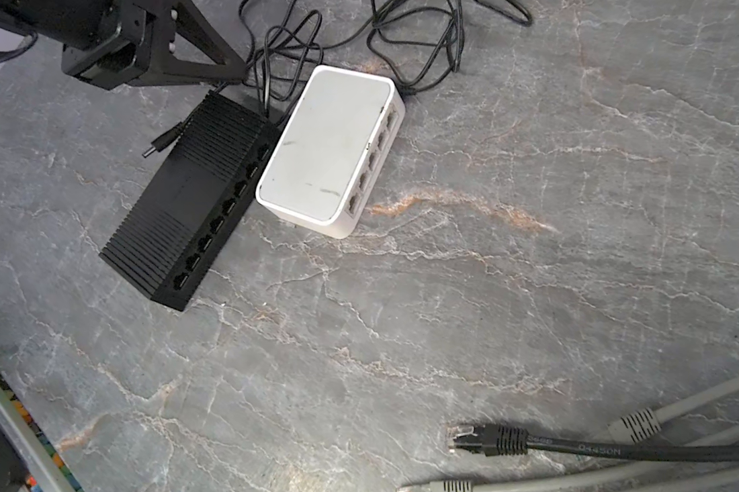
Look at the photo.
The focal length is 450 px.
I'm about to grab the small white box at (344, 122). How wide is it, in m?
The span of the small white box at (344, 122) from edge to edge is 0.074 metres.
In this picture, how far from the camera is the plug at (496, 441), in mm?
The distance from the camera to the plug at (496, 441) is 231 millimetres.
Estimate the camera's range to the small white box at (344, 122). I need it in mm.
The small white box at (344, 122) lies at roughly 302 millimetres from the camera.
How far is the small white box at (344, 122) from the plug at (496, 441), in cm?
The small white box at (344, 122) and the plug at (496, 441) sit about 21.1 centimetres from each other.
